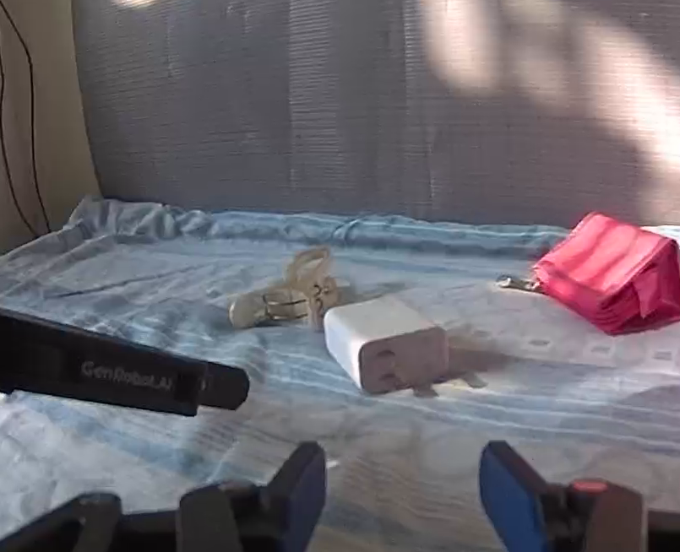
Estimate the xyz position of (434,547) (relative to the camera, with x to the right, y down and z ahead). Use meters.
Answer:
(0.027, 0.082, 0.177)

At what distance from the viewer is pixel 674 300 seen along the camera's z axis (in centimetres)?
34.0

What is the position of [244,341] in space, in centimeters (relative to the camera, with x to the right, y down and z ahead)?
(-5.6, 3.8, 37.0)

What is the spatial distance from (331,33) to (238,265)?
21.2cm

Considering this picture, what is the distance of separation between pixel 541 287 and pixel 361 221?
18.8 cm

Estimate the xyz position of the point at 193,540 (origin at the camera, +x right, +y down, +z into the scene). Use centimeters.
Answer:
(-2.0, 3.4, 7.6)

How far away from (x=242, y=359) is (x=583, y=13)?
33.6cm

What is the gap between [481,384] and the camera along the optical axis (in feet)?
0.959

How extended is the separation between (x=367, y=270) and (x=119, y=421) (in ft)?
0.764

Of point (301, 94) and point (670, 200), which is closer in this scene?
point (670, 200)

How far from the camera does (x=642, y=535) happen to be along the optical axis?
0.236 feet

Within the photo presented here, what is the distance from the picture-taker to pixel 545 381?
11.20 inches

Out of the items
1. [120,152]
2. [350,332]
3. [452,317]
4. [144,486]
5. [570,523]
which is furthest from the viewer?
[120,152]

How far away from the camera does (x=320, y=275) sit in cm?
41.3

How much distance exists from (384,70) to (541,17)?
13.8 centimetres

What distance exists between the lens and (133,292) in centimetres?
48.2

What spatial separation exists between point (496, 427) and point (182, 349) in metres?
0.195

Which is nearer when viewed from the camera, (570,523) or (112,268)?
(570,523)

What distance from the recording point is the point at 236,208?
0.631 metres

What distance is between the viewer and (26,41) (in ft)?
2.356

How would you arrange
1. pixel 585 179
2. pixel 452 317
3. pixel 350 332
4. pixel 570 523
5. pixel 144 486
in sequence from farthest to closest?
pixel 585 179 > pixel 452 317 > pixel 350 332 > pixel 144 486 > pixel 570 523

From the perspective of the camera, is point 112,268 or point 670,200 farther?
point 112,268

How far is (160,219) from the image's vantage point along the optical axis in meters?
0.657
